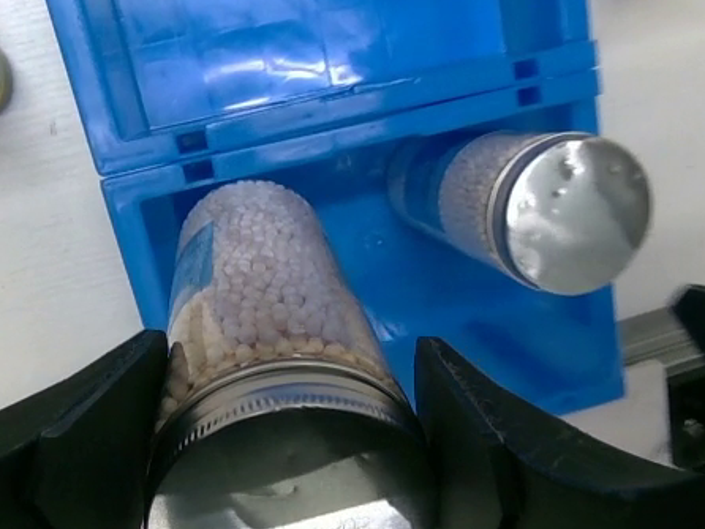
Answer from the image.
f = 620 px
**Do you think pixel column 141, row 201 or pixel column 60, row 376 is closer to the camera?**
Pixel column 141, row 201.

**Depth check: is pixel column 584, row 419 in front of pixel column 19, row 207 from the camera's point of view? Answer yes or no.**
No.

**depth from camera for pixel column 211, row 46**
32.4 cm.

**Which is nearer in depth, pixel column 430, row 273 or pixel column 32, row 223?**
Pixel column 32, row 223.

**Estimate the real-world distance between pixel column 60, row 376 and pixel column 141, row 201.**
17.0 cm.

